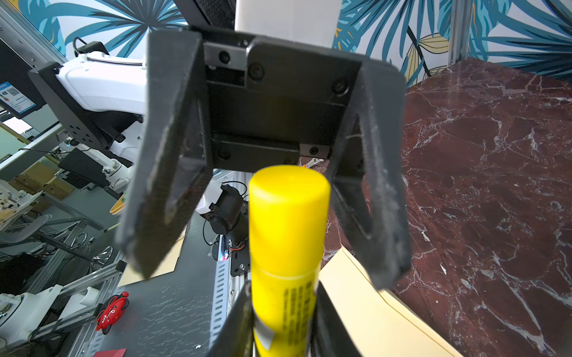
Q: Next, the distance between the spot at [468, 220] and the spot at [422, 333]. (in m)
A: 0.188 meters
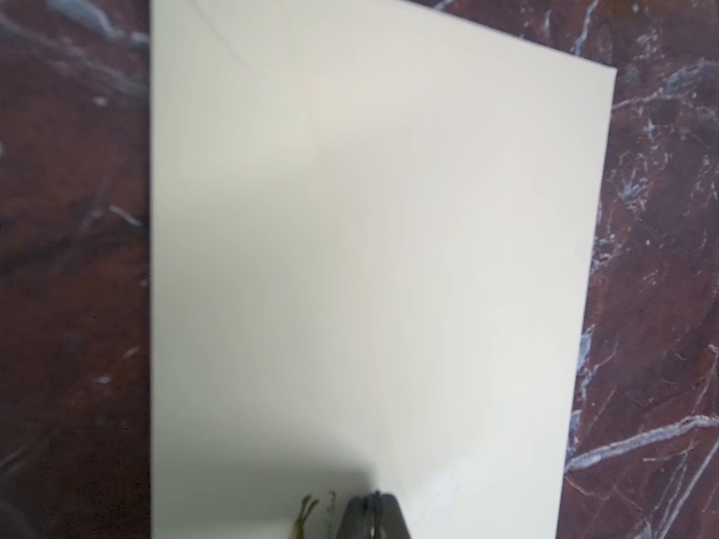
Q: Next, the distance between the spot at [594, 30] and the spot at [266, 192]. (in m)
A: 0.095 meters
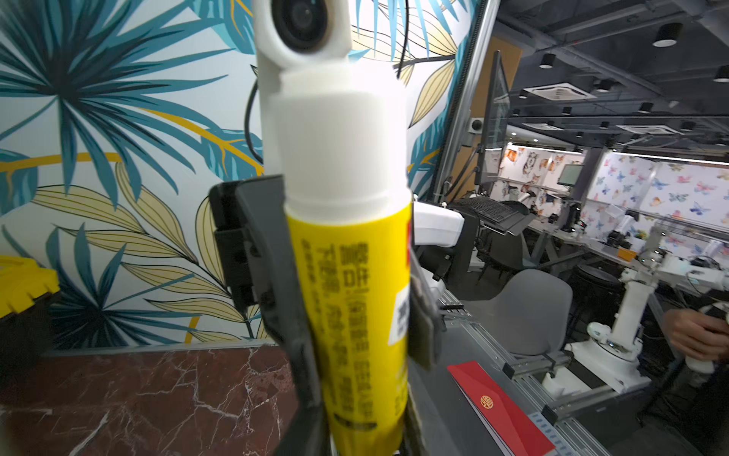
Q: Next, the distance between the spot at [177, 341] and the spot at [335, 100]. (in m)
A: 0.805 meters
